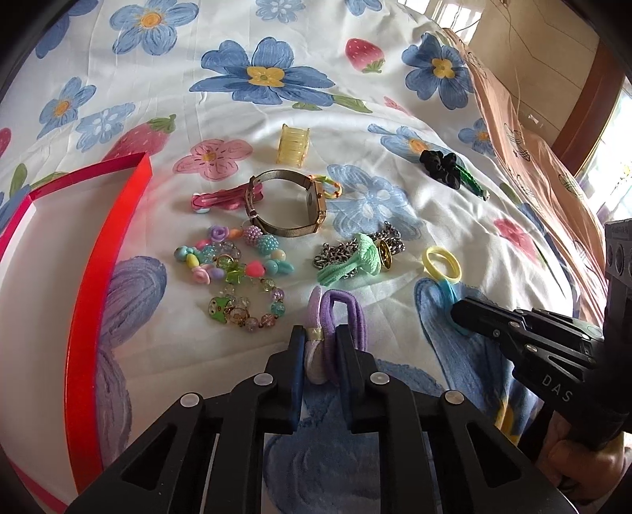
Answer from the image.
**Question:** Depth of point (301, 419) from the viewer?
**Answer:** 9.8cm.

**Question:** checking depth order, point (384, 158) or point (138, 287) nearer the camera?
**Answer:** Point (138, 287).

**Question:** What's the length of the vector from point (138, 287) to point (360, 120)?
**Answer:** 37.6cm.

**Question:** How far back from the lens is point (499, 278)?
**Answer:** 18.0cm.

